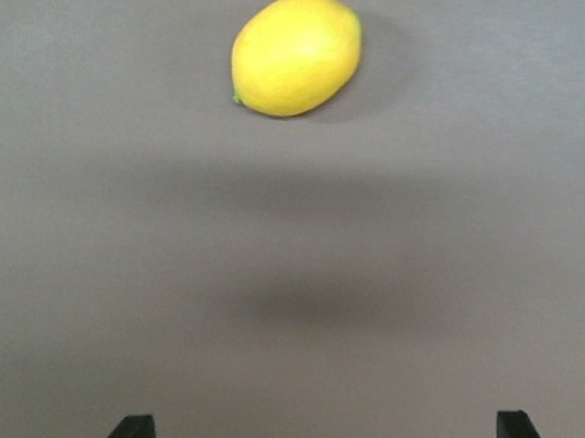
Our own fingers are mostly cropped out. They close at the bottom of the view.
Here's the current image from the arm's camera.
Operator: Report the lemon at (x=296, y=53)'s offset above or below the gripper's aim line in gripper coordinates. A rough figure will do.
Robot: 12 centimeters up
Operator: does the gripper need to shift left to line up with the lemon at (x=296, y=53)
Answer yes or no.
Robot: Yes
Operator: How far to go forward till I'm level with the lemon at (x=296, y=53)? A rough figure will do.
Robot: 16 centimeters
